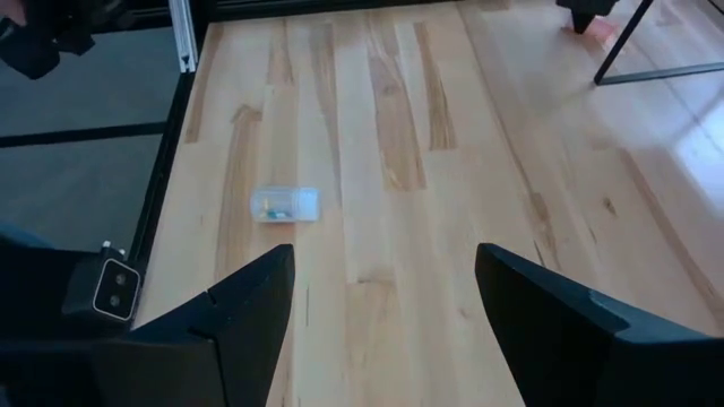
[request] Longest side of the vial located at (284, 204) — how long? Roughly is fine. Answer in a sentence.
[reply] It's 6 cm long.
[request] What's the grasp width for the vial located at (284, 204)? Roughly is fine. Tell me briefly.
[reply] Looks like 3 cm.
